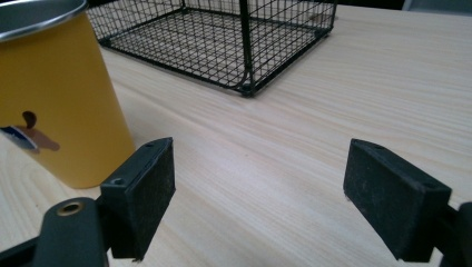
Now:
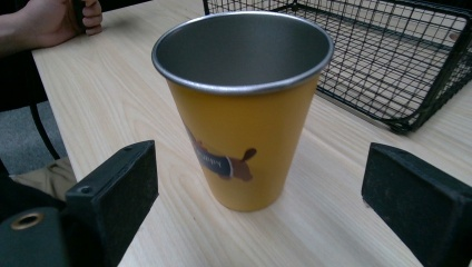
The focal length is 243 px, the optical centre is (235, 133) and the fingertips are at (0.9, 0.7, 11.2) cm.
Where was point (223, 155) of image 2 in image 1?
[8, 125]
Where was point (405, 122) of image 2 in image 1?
[244, 84]
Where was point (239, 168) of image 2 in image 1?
[36, 137]
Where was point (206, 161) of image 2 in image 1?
[9, 138]
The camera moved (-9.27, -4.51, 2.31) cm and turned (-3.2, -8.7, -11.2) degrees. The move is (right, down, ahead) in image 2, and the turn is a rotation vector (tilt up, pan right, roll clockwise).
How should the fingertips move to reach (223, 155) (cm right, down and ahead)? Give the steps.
Match in image 1: (8, 125)
Lens distortion: small
Corrected for the turn = (8, 125) rotated by (3.2, 8.7, 11.2) degrees = (74, 77)
Shift in x = 74 - 223 = -149 px
Pixels from centre = 74 - 235 = -161 px
Depth = (focal length * move right - pixels from centre * move ahead) / shift = (243 * (-9.27) - (-161) * 2.31) / (-149) = (-2252.61 - (-371.91)) / (-149) = -1880.7 / (-149) = 12.6 cm
Right of the camera = (x - centre x) * depth / focal length = (223 - 235) * 12.6 / 243 = -0.6 cm
Down from the camera = (y - centre y) * depth / focal length = (155 - 133) * 12.6 / 243 = 1.1 cm
Offset = (right, down, depth) - fingertips = (-0.6, 1.1, 12.6) - (0.9, 0.7, 11.2) = (-1.5, 0.4, 1.4) cm
Would closing now pinch that exact spot? maybe
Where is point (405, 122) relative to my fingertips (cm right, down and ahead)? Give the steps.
Match in image 1: (244, 84)
Lens distortion: small
Corrected for the turn = (244, 84) rotated by (3.2, 8.7, 11.2) degrees = (293, 75)
Shift in x = 293 - 405 = -112 px
Pixels from centre = 293 - 235 = 58 px
Depth = (focal length * move right - pixels from centre * move ahead) / shift = (243 * (-9.27) - 58 * 2.31) / (-112) = (-2252.61 - 133.98) / (-112) = -2386.59 / (-112) = 21.3 cm
Right of the camera: about 15.1 cm
Down from the camera: about -0.9 cm
Offset = (right, down, depth) - fingertips = (15.1, -0.9, 21.3) - (0.9, 0.7, 11.2) = (14.2, -1.6, 10.1) cm
Would closing now pinch that exact spot? no
